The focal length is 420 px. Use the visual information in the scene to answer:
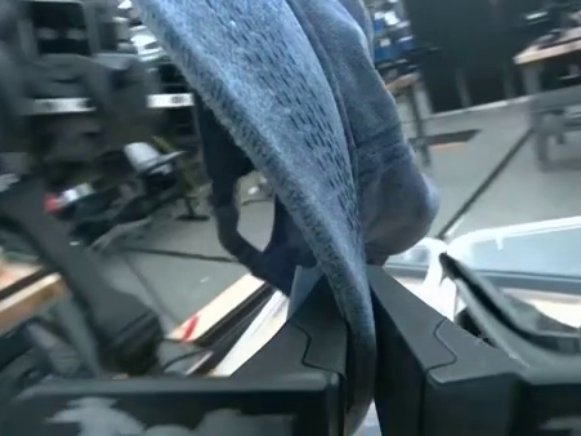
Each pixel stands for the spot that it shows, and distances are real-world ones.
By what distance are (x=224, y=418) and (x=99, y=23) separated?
33.9 centimetres

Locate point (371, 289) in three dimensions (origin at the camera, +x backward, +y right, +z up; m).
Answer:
(-0.089, 0.017, -0.015)

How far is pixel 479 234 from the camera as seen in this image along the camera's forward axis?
1.492 feet

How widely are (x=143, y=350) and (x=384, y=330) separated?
57.5cm

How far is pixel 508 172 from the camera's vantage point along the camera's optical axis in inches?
114.78

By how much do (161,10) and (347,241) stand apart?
0.167ft

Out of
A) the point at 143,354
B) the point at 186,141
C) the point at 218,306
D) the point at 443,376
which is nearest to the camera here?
the point at 443,376

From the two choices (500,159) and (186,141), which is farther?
(500,159)

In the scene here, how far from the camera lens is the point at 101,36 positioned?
0.309m

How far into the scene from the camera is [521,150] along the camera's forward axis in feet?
10.372

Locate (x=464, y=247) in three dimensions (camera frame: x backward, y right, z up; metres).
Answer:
(-0.454, 0.194, -0.032)

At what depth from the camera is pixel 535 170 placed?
108.92 inches

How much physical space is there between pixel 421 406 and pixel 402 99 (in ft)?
12.908

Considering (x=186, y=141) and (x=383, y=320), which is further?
(x=186, y=141)

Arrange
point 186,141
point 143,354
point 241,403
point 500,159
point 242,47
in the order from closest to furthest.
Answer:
1. point 241,403
2. point 242,47
3. point 186,141
4. point 143,354
5. point 500,159

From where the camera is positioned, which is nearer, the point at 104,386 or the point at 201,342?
the point at 104,386

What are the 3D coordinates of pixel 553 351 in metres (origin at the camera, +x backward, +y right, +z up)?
(-0.307, 0.203, -0.103)

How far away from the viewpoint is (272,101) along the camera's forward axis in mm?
78

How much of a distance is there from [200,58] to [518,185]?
10.049 ft

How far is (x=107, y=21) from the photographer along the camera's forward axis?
12.21 inches

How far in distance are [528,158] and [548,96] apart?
550mm

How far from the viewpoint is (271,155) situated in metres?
0.072

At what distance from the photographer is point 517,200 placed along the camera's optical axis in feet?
8.297
